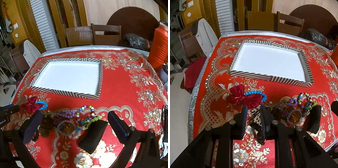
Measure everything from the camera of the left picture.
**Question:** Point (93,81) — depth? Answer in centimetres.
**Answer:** 35.2 centimetres

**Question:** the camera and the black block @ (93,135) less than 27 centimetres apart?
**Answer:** yes

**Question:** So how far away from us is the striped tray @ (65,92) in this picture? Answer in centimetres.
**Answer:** 29.0 centimetres

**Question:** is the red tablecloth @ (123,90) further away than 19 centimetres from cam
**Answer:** yes

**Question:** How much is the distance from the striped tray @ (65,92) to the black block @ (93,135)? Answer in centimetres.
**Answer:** 18.3 centimetres

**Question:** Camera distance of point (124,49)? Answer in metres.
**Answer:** 0.541 metres

